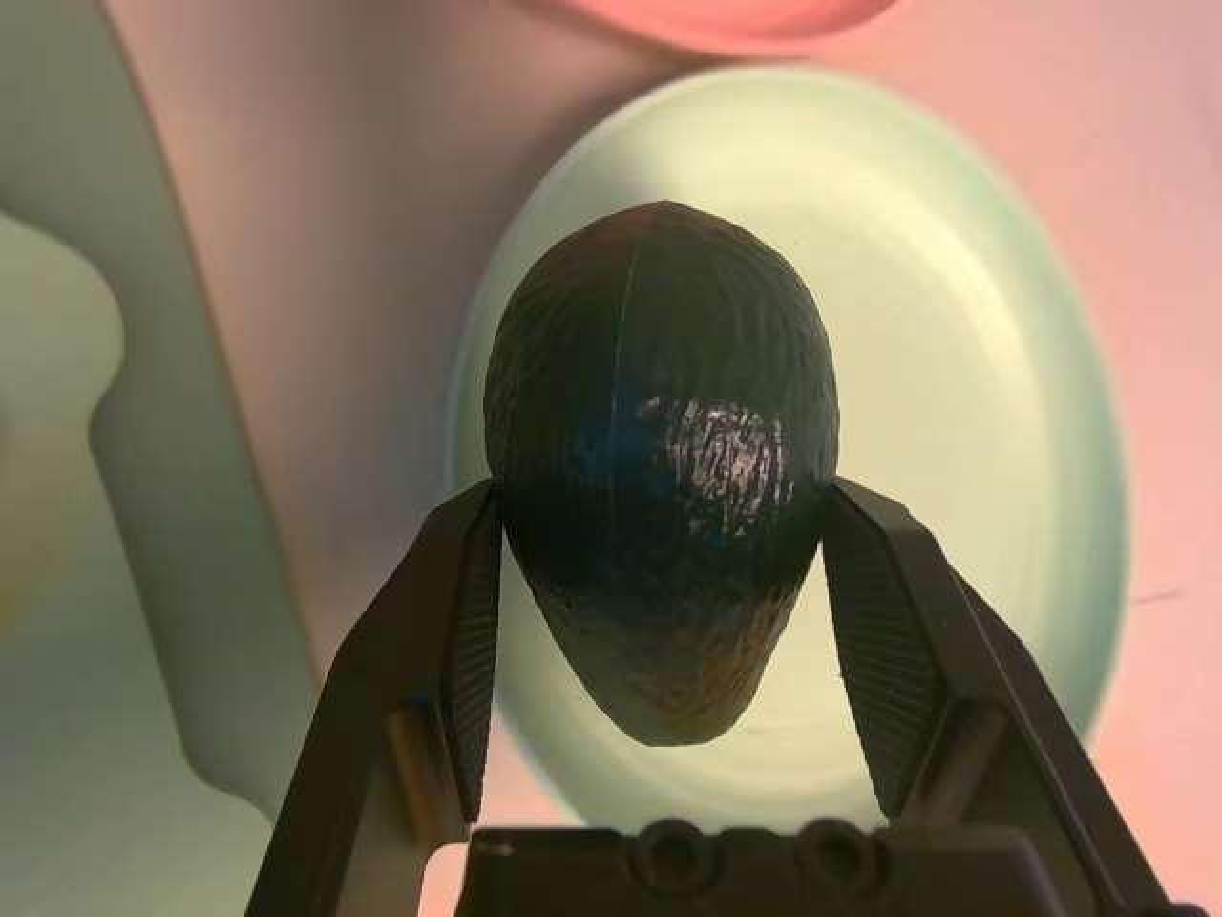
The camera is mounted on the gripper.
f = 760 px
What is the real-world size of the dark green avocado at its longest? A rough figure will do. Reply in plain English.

I make the dark green avocado about 0.08 metres.

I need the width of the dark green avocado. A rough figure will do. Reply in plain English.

Looks like 0.05 metres.

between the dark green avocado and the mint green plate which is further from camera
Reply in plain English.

The mint green plate is further away.

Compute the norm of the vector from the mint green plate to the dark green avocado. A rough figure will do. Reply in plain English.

It comes to 0.15 metres.

